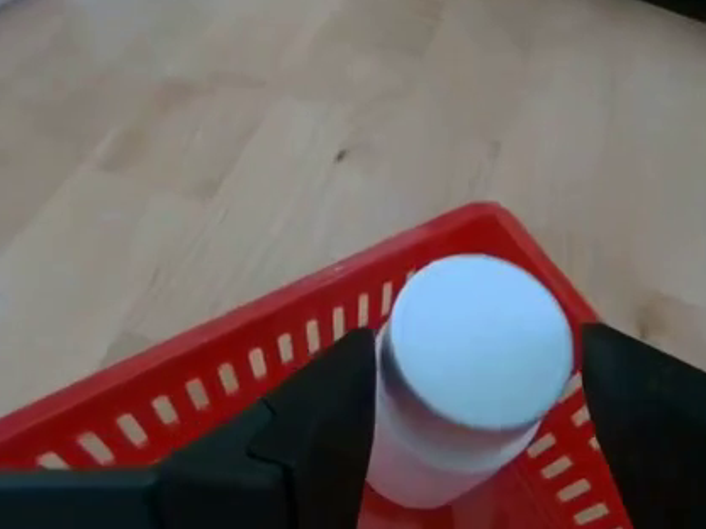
Would a gripper nudging the pill bottle at (474, 380) straight to the image's vertical midline push it right or left?
left
Suppose the planner mirrors the frame horizontally. Which side, left or right, holds the pill bottle at (474, 380)?
left
